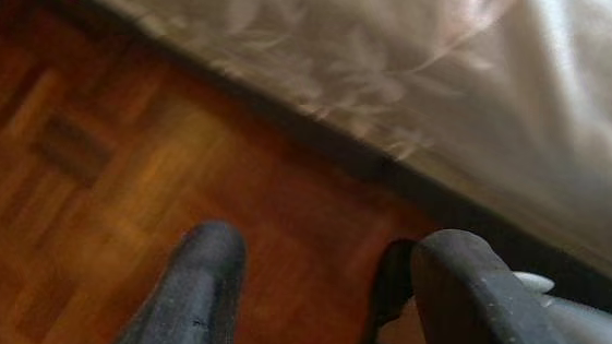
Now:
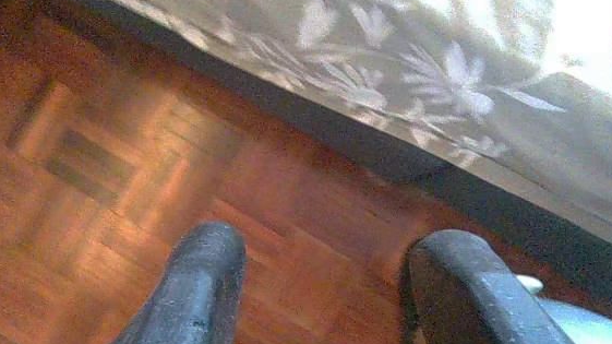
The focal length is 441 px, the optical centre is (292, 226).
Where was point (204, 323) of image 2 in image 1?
on the gripper
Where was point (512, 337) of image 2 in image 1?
on the gripper
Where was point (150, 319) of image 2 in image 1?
on the gripper
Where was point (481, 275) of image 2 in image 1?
on the gripper
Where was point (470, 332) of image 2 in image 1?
on the gripper
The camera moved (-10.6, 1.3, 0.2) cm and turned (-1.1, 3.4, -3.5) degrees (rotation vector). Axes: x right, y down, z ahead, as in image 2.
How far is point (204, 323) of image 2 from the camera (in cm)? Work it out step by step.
In image 1: it moves with the camera, so can't triangulate
Depth by eye ≈ 6.4 cm
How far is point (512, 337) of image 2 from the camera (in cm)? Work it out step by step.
In image 1: it moves with the camera, so can't triangulate
Depth by eye ≈ 6.2 cm
